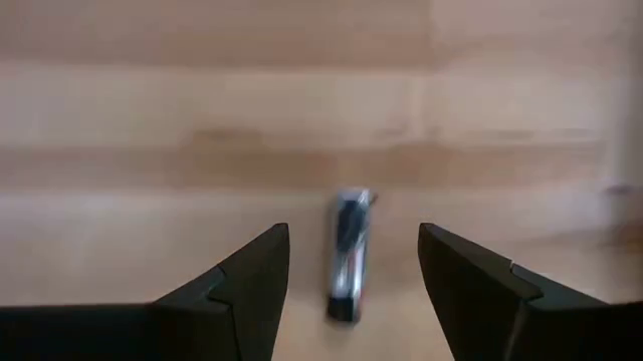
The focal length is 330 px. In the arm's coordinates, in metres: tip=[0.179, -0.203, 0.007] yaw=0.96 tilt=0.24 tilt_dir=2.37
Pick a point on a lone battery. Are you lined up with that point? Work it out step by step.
Lone battery: at (349, 255)
Where the gripper would land: (355, 225)
Gap right in the image: about -0.002 m
Gap up in the image: about -0.013 m
Image right, in the arm's axes = (cos(yaw), sin(yaw)) = (cos(0.96), sin(0.96)) = (0.574, 0.819)
Image up, in the arm's axes = (-sin(yaw), cos(yaw)) = (-0.819, 0.574)
Move = gap right * image right + gap up * image up = -0.002 * (0.574, 0.819) + (-0.013) * (-0.819, 0.574) = (0.009, -0.009) m
Target = tip + move = (0.179, -0.203) + (0.009, -0.009) = (0.188, -0.212) m
Distance to move = sqrt(0.009^2 + (-0.009)^2) = 0.013 m
Lined up (within 0.02 m)? 0.013 < 0.02, so yes
